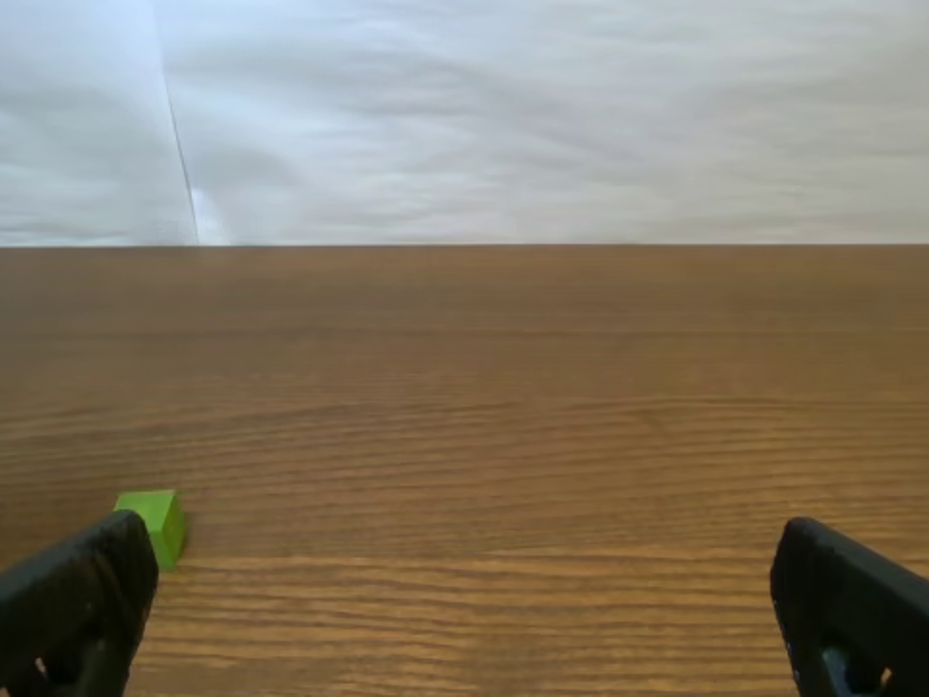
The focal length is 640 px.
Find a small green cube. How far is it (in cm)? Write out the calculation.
Pixel: (155, 504)
Opposite edges: (138, 492), (181, 547)
Size in pixels = √((181 - 138)² + (547 - 492)²) = 70 px
True size ≈ 3.4 cm
Depth = focal length · true size / size in pixels = 640 · 3.4 / 70 = 31.1 cm
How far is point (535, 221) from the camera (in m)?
0.624
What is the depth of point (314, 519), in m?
0.328
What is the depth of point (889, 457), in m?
0.373
